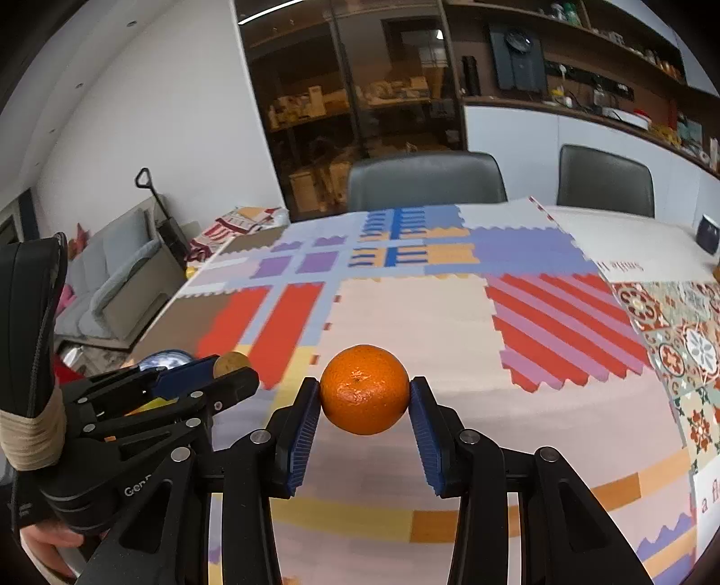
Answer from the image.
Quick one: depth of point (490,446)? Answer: 6.7 centimetres
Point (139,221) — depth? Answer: 149.5 centimetres
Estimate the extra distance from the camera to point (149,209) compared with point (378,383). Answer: 139.5 centimetres
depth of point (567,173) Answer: 54.4 centimetres
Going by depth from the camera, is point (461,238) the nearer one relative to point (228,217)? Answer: yes
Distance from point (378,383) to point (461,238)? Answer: 37.3 centimetres
